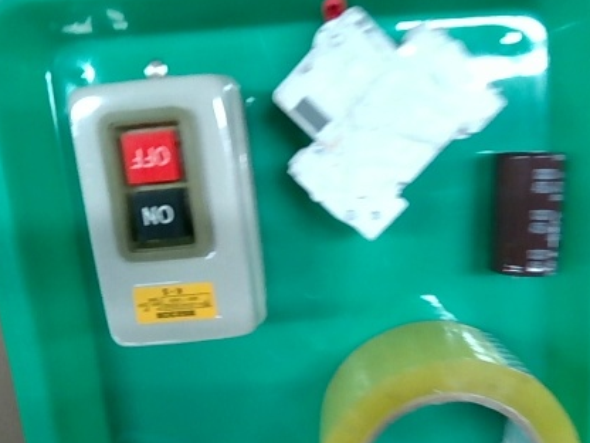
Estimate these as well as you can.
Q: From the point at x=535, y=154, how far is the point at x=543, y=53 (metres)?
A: Approximately 0.050 metres.
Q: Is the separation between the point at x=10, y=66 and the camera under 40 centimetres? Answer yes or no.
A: Yes.
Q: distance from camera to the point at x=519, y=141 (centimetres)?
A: 24.1 centimetres, roughly.
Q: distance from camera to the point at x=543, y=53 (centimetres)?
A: It's about 23.6 centimetres away.
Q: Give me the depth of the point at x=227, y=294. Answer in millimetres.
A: Roughly 205 millimetres.
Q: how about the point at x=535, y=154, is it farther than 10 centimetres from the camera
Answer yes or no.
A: Yes.
